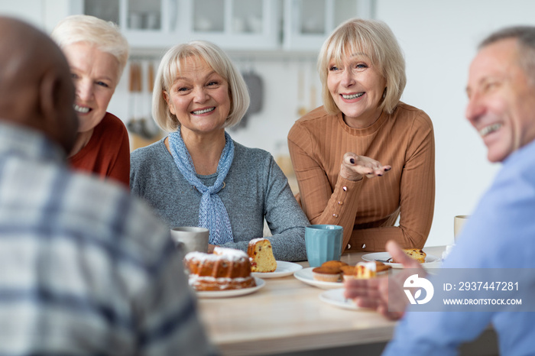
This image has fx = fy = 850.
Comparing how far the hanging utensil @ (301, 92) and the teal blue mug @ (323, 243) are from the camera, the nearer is the teal blue mug.
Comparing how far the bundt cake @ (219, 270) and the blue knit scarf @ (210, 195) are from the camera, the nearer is the bundt cake.
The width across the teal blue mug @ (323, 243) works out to 0.1 m.
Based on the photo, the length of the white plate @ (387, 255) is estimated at 0.2 m.
